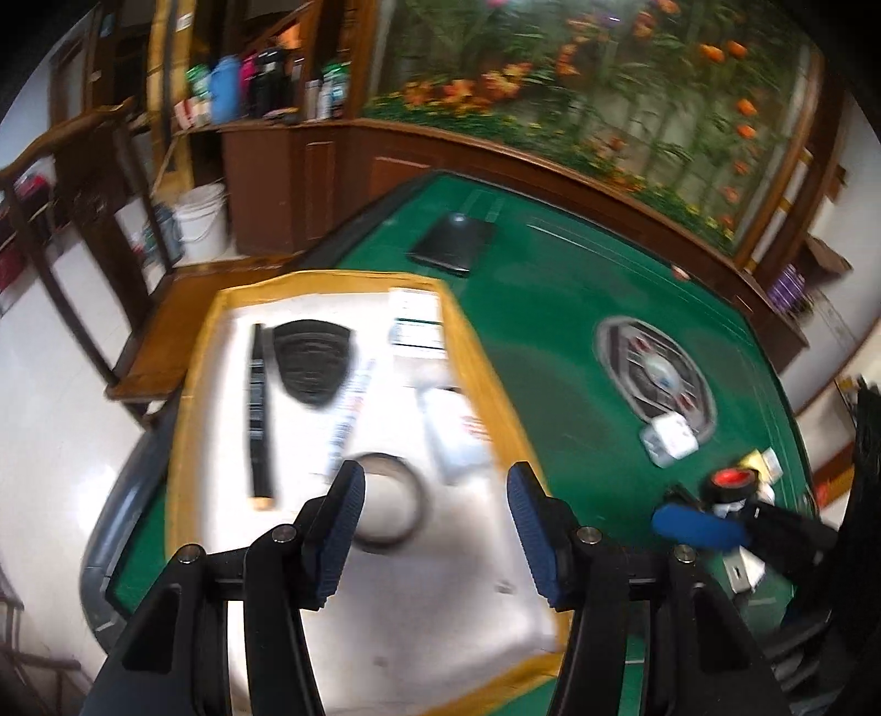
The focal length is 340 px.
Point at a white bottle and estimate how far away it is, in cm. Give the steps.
Position in the image: (455, 435)
Endpoints: (437, 388), (471, 474)
Size in pixels = √((471 - 437)² + (474 - 388)²) = 92 px
Actual size ≈ 5.9 cm
Depth = focal length · actual size / size in pixels = 340 · 5.9 / 92 = 21.8 cm
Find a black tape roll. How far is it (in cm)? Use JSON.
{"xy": [386, 504], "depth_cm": 19.1}
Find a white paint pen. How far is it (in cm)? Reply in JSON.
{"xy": [347, 419], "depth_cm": 21.2}
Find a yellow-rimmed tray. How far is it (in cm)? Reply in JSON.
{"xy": [199, 353], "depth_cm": 18.1}
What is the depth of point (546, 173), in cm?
103.9
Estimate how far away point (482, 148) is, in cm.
103.3
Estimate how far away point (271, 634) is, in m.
0.043
